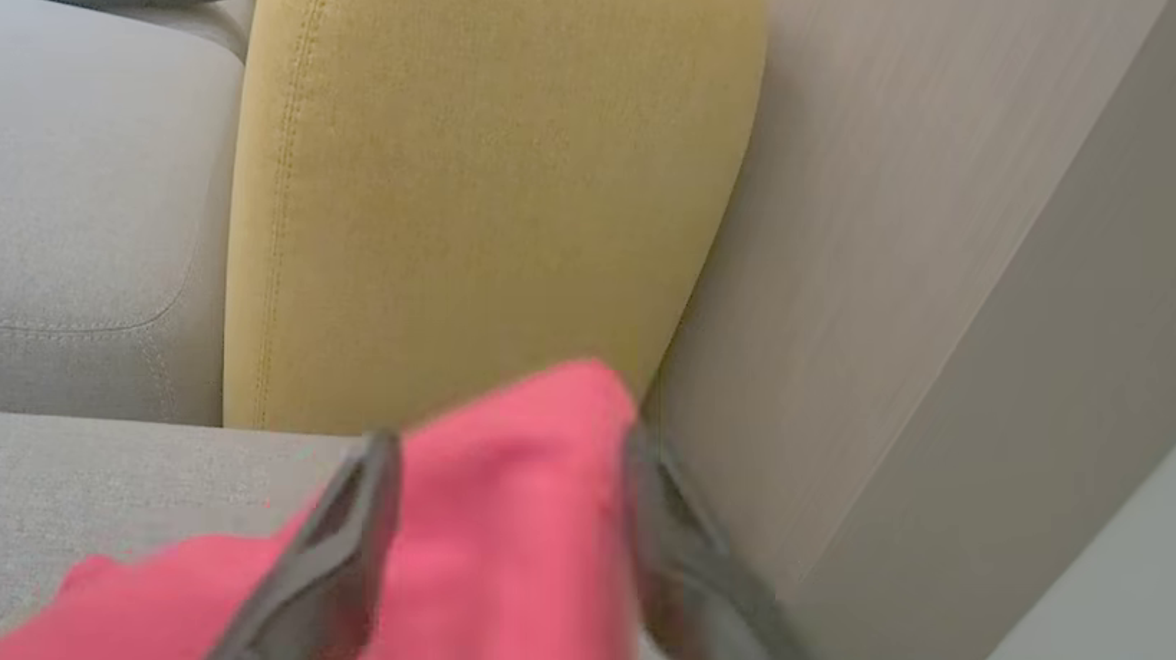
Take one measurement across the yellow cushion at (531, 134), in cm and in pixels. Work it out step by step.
True size ≈ 30.1 cm
Endpoints: (242, 112), (743, 151)
Size in pixels = sqrt((743 - 242)^2 + (151 - 112)^2) = 503 px
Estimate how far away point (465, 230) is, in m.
0.417
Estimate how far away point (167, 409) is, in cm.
50.8
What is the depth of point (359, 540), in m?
0.091
